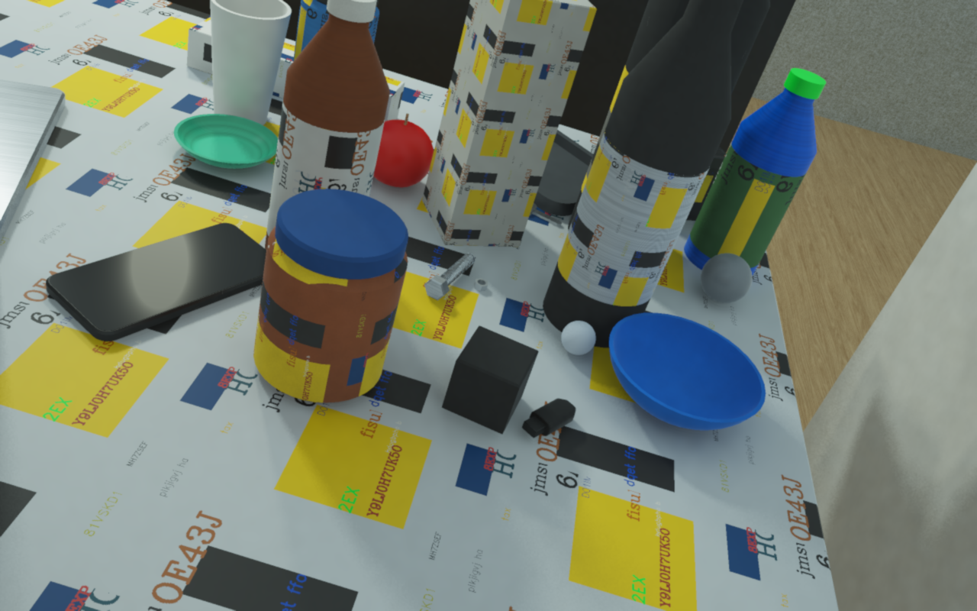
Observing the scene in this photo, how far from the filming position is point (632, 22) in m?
1.144

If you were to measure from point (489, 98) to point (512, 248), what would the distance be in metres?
0.143

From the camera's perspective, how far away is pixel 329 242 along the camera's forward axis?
480 millimetres

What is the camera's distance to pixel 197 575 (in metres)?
0.423

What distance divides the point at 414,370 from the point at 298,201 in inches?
5.62

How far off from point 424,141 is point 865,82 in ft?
9.877

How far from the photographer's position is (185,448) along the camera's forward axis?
0.482 metres

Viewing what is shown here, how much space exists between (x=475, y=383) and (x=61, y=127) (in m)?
0.426

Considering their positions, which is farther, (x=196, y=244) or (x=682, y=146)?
(x=196, y=244)

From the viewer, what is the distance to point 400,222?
51.6 centimetres

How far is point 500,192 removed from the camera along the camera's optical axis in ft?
2.300

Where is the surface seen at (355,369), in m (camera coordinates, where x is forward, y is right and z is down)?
(0.522, -0.079, 0.038)

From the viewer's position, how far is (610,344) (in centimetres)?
60.8

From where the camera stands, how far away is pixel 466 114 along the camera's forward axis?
672mm

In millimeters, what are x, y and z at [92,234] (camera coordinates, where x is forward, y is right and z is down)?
(612, -277, -50)

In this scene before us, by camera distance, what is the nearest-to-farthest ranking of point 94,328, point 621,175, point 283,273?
1. point 283,273
2. point 94,328
3. point 621,175

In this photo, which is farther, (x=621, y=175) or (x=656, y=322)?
(x=656, y=322)

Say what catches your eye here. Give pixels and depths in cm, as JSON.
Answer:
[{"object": "block", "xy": [489, 379], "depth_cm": 53.5}, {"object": "bowl", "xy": [685, 372], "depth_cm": 65.3}]
